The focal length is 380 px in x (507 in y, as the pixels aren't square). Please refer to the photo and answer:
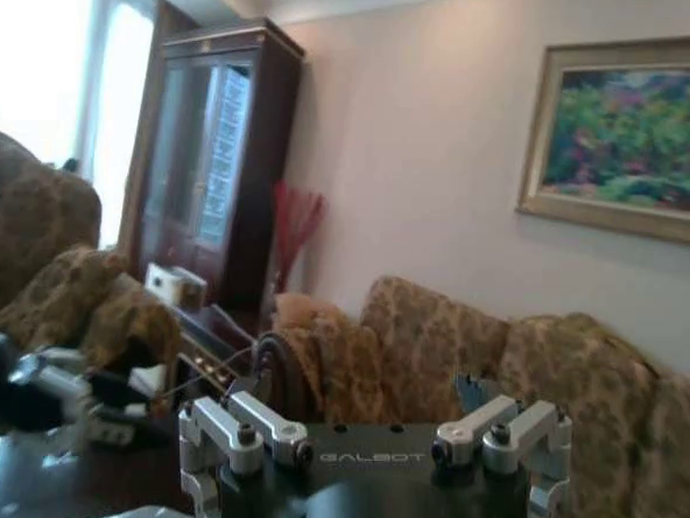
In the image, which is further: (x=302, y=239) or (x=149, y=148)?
(x=149, y=148)

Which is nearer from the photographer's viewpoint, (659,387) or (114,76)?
(659,387)

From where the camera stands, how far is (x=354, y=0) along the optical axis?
2821 mm

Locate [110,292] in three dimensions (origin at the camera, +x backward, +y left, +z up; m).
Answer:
(-1.513, 0.949, -0.101)

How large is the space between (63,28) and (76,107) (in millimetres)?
502

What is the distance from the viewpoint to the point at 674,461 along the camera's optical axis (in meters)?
1.31

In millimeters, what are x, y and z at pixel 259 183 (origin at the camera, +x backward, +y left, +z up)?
(-2919, 660, 436)

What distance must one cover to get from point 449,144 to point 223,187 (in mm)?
1712

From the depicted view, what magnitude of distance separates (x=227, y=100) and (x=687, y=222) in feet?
9.45

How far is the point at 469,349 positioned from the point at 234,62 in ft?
7.80

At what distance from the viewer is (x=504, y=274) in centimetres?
202.4

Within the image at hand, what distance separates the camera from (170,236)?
10.931 feet

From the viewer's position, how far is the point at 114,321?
4.670 ft

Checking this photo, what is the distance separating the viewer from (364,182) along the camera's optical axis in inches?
103.61

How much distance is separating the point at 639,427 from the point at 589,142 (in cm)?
99.2

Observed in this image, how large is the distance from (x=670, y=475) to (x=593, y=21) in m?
1.55

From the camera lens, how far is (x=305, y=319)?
213.5 centimetres

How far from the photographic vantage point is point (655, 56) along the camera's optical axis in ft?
5.57

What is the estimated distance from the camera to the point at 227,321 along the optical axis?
2.34 metres

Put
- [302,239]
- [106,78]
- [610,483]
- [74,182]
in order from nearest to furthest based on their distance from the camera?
[610,483] < [74,182] < [302,239] < [106,78]

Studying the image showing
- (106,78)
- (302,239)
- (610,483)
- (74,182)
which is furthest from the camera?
(106,78)

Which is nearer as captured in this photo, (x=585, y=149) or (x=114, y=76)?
(x=585, y=149)

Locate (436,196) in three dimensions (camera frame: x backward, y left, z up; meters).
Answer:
(-2.302, -0.555, 0.284)
